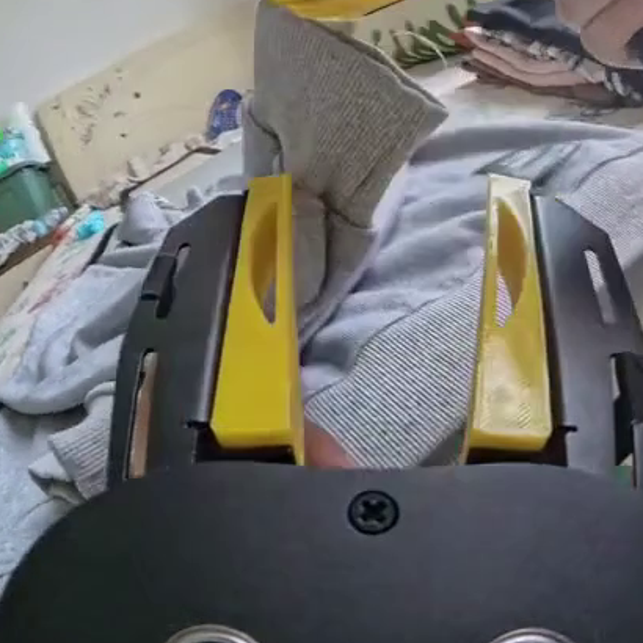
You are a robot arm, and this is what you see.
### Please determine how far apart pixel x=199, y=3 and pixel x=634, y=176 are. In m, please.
3.49

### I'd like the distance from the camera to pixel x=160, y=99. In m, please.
2.93

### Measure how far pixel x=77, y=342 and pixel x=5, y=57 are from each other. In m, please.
3.26

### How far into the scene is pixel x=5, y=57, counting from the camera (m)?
2.50

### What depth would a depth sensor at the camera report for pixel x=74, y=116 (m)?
2.82

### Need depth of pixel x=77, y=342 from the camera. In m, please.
0.75

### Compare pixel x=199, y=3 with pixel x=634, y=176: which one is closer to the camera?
pixel x=634, y=176

